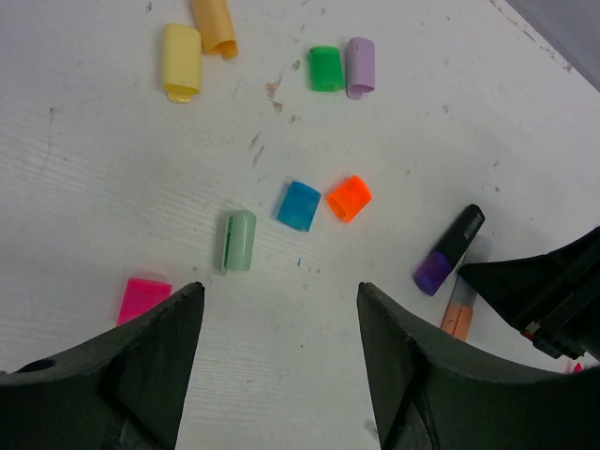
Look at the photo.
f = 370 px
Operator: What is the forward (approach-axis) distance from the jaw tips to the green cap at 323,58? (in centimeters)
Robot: 19.9 cm
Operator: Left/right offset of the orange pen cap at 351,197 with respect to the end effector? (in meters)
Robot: 0.044 m right
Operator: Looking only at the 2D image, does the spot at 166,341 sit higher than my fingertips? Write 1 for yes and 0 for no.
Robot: 0
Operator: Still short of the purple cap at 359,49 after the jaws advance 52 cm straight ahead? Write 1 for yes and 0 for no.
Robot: 0
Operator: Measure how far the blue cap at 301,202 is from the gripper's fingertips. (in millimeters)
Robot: 126 mm
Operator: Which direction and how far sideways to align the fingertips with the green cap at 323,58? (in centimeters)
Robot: 2.3 cm right
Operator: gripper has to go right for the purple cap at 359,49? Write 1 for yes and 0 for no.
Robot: 1
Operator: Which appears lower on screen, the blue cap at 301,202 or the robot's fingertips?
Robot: the robot's fingertips
